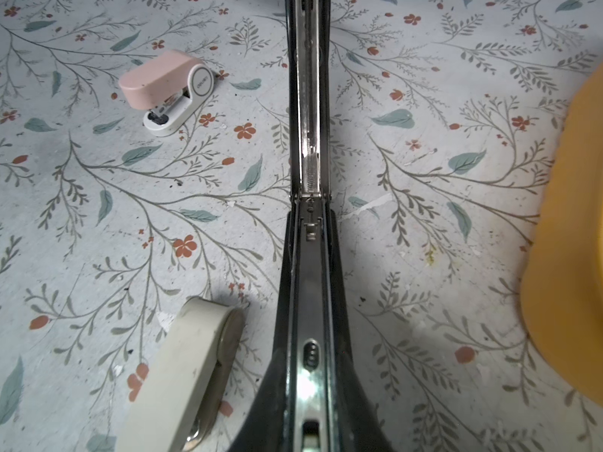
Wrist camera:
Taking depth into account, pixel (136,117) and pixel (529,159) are 0.31 m apart.
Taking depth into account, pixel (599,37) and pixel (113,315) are 0.44 m apart.
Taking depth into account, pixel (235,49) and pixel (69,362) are 0.26 m apart.
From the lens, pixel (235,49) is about 0.25 m away.
